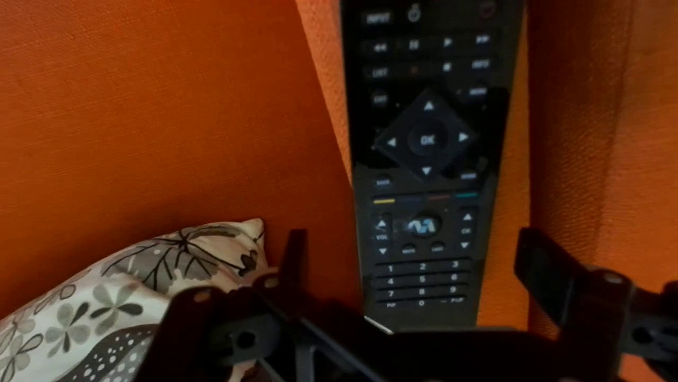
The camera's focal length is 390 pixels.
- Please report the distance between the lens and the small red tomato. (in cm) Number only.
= not in view
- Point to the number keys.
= [422, 278]
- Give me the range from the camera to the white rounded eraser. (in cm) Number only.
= no white rounded eraser in this image
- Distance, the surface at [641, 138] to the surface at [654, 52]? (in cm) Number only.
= 3.9
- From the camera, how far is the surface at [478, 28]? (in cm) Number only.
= 12.3
